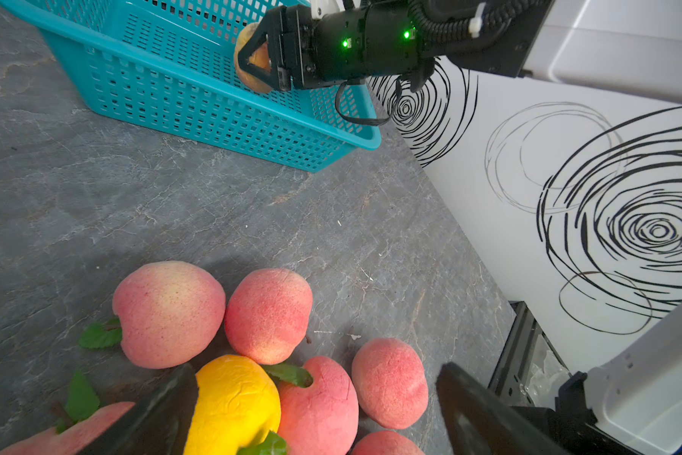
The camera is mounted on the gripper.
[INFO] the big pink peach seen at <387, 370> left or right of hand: Right.
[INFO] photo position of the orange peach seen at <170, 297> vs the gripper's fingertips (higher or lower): Higher.
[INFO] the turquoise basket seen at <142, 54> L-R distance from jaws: 13 centimetres to the left.
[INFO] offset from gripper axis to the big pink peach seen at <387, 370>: 7 centimetres to the right, 14 centimetres down.
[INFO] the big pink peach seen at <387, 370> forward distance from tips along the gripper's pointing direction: 10 centimetres.
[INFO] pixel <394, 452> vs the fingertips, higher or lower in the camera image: Lower.
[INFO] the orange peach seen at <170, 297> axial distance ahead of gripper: 7 centimetres.
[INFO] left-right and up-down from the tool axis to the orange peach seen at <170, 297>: 10 centimetres to the left, 3 centimetres down.
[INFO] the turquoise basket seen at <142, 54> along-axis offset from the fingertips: 17 centimetres.
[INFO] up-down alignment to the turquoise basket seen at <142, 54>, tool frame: 11 centimetres up.
